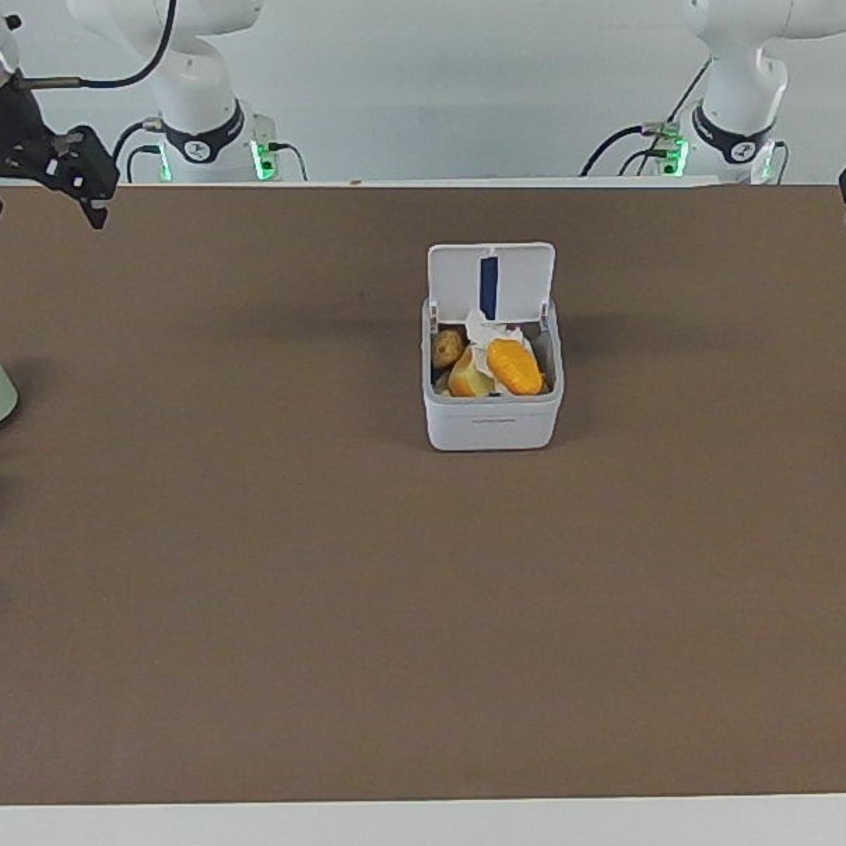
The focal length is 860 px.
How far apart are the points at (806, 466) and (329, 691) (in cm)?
58.1
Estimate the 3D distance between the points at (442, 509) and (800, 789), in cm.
43.6
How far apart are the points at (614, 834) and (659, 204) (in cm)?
81.2
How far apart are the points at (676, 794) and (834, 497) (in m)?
0.374
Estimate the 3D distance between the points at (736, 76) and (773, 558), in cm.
67.7
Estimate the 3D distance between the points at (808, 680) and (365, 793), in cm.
44.5
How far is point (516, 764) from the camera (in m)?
0.803
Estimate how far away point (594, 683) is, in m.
0.848
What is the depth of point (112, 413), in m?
1.014
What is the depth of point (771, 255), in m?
1.179
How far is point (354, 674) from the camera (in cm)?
84.7
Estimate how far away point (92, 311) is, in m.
1.102
